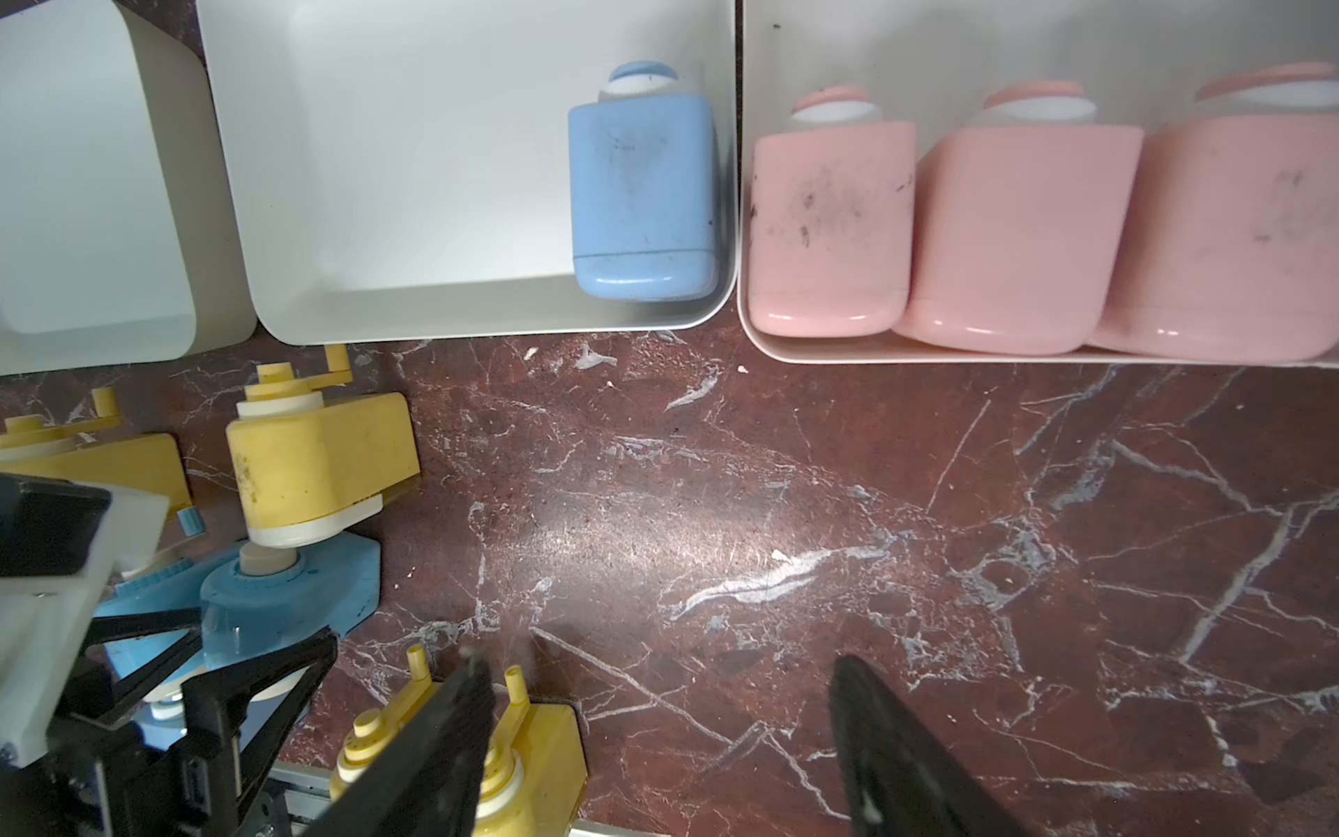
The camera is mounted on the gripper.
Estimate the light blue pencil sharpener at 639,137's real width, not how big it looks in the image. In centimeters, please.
approx. 5.3 cm
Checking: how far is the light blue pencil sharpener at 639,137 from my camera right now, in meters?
approx. 0.165 m
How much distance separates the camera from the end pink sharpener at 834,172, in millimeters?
approx. 154 mm
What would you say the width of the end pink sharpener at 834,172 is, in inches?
approx. 2.1 in
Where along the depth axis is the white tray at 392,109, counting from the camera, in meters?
approx. 0.265 m
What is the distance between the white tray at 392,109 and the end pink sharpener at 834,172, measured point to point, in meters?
approx. 0.250 m
